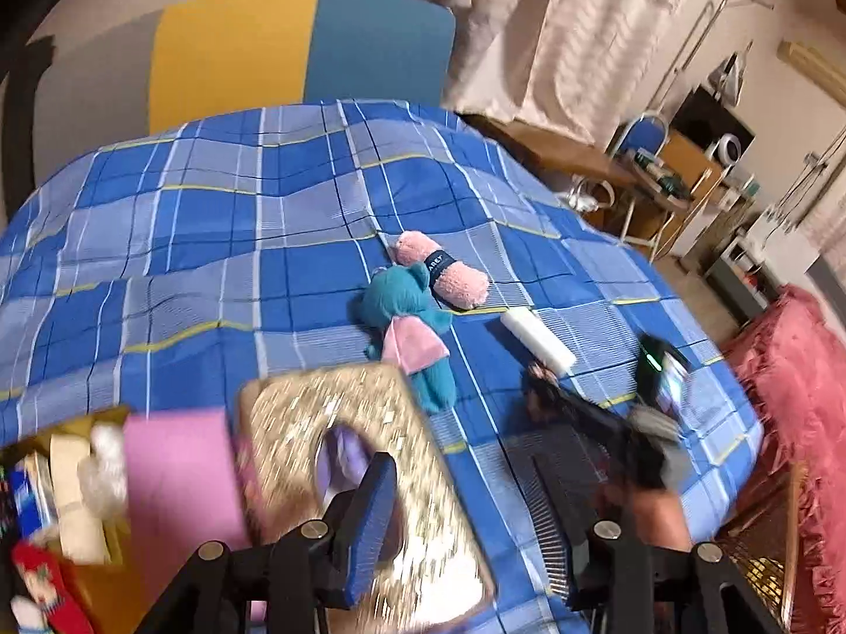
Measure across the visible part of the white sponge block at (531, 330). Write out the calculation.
True size ~ 10.6 cm
Opposite edges: (509, 308), (571, 371)
Size in pixels = sqrt((571 - 509)**2 + (371 - 308)**2) = 88 px
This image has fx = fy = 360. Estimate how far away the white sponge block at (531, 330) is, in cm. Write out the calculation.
Depth = focal length * true size / size in pixels = 360 * 10.6 / 88 = 43.4 cm
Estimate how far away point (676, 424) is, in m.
0.260
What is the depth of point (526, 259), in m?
0.515
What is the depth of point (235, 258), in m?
0.365
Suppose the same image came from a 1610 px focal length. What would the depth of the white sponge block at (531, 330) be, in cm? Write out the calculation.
Depth = focal length * true size / size in pixels = 1610 * 10.6 / 88 = 193.9 cm
